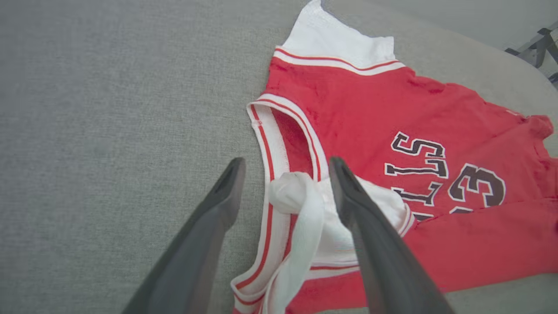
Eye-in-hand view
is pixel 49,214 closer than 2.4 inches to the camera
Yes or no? no
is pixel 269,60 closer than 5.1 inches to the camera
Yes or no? no
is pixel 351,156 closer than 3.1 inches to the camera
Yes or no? no
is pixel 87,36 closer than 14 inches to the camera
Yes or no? yes
